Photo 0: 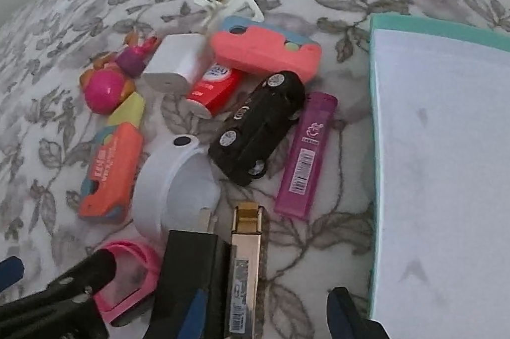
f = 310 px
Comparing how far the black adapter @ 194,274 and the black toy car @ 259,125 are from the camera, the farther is the black toy car.
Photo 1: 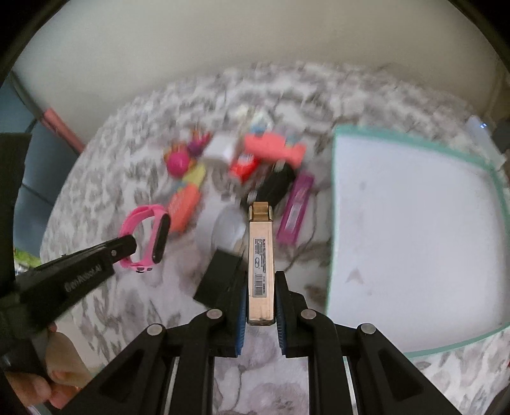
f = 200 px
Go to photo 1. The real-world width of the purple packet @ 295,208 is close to 0.02 m.
